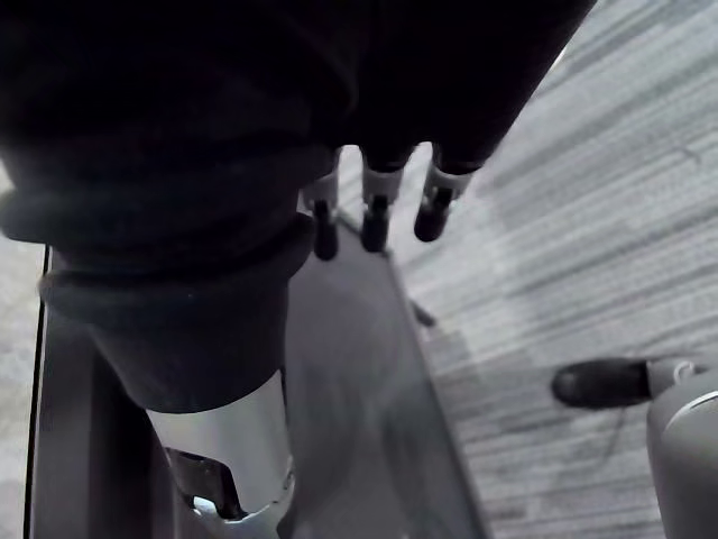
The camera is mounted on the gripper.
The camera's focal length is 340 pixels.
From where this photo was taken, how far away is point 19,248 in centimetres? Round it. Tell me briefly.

The camera is 13 centimetres from point 19,248.

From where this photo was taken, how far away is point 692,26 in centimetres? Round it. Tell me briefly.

The camera is 50 centimetres from point 692,26.

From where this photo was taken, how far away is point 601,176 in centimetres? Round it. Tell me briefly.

The camera is 54 centimetres from point 601,176.

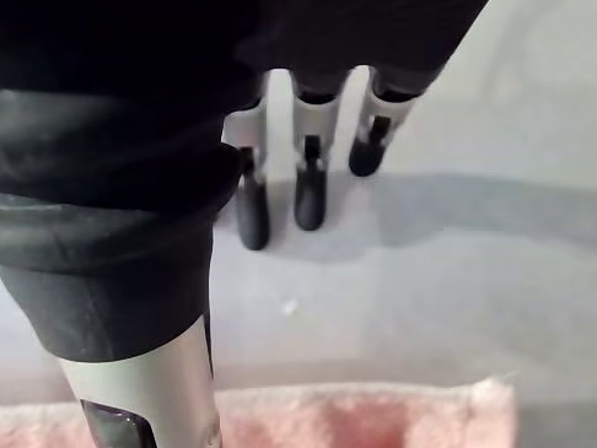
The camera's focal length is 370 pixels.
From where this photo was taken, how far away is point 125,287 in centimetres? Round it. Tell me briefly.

The camera is 6 centimetres from point 125,287.

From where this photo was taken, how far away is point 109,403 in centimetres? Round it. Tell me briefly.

The camera is 7 centimetres from point 109,403.

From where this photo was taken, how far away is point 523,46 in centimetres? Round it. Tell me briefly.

The camera is 17 centimetres from point 523,46.

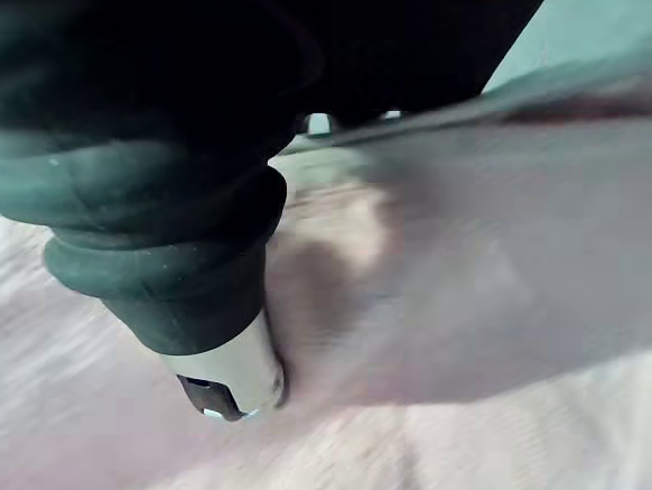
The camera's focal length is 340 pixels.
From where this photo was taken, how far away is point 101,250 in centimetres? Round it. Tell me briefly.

The camera is 6 centimetres from point 101,250.

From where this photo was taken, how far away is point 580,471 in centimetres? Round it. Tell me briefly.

The camera is 17 centimetres from point 580,471.

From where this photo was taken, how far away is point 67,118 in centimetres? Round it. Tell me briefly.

The camera is 4 centimetres from point 67,118.

